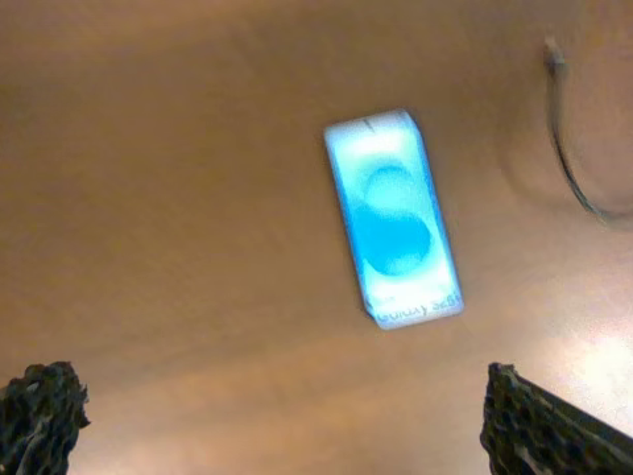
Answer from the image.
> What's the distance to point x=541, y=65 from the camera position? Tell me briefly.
Close to 374 mm.
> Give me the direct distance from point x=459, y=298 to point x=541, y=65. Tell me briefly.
About 211 mm.
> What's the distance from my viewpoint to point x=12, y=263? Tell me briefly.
Around 335 mm.
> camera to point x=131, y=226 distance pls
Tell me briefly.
344 mm, roughly.
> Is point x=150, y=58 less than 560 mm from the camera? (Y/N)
Y.
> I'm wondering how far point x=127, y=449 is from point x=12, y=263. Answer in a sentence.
I'd say 179 mm.
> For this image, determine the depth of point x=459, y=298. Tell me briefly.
About 358 mm.
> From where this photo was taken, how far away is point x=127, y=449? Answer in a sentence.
It's roughly 336 mm from the lens.
